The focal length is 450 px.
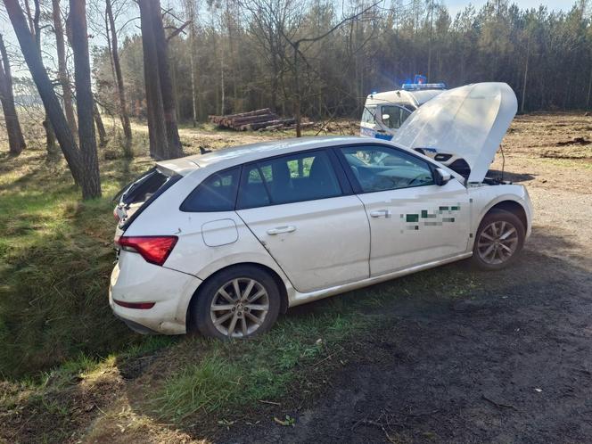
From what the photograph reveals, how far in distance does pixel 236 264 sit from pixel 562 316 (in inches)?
111

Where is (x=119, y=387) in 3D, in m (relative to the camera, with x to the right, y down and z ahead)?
(-1.27, 1.19, 3.20)

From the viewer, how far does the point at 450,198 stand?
4.37 metres

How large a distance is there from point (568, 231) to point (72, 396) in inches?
249

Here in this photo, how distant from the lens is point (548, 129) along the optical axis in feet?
72.3

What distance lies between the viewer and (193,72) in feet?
117

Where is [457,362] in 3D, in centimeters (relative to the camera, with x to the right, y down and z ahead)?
(116, 101, 320)

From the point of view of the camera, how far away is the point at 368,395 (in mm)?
2881

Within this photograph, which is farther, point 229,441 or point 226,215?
point 226,215

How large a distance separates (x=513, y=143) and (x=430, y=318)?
16.3 meters

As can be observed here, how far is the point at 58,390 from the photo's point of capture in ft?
10.4

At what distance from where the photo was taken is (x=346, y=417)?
268cm

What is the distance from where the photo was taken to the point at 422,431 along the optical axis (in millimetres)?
2533

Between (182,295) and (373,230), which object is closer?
(182,295)

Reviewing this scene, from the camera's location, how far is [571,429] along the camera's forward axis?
2523 millimetres

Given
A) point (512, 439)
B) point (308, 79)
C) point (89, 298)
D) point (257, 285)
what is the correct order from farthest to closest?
point (308, 79), point (89, 298), point (257, 285), point (512, 439)

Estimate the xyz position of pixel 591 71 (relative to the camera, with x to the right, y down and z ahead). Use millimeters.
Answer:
(24972, -12693, 37625)

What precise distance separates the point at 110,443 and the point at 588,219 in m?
7.08

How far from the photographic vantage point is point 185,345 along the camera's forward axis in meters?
3.58

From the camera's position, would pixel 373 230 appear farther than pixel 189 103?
No

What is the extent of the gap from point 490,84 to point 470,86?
0.50 m

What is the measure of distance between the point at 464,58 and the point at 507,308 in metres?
40.8

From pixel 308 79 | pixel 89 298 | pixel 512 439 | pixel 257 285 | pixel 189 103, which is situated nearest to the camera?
pixel 512 439
